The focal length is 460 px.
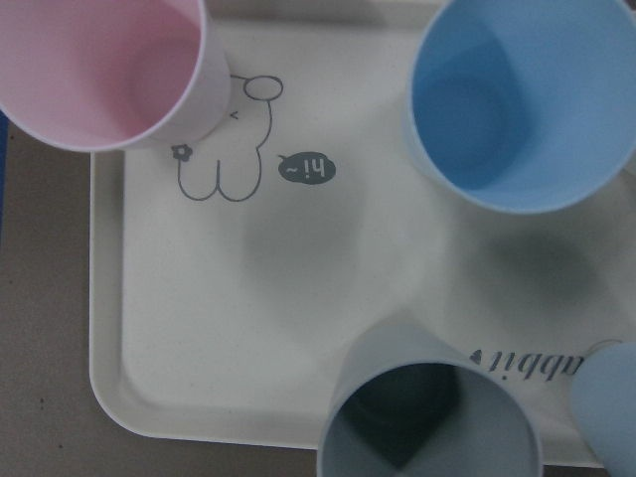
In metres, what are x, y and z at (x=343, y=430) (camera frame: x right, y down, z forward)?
(0.011, 0.085, 0.207)

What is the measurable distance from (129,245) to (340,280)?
0.109 meters

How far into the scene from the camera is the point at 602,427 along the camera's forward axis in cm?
20.2

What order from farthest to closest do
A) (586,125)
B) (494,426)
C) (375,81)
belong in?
1. (375,81)
2. (494,426)
3. (586,125)

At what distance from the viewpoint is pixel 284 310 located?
0.780ft

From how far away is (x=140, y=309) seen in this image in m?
0.240

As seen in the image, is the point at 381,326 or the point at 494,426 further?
the point at 381,326

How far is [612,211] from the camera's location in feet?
0.742

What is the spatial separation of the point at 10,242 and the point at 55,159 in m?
0.051

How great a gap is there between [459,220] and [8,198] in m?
0.231

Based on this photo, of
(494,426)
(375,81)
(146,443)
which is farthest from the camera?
(146,443)

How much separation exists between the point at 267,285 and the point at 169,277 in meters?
0.051

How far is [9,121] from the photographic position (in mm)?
235

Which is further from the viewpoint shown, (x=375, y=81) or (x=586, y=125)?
(x=375, y=81)

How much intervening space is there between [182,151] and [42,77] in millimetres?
71

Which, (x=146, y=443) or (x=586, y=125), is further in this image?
(x=146, y=443)

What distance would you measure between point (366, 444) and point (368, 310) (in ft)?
0.208

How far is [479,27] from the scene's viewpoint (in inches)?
6.86

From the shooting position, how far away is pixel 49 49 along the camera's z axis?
0.576 ft

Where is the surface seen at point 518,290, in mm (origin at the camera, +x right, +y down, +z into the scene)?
(101, 25, 233)

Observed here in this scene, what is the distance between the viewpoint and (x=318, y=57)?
0.735ft

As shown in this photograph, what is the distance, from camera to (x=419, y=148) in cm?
14.5

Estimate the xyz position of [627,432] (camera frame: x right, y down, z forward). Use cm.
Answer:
(12.3, 7.6, 18.3)
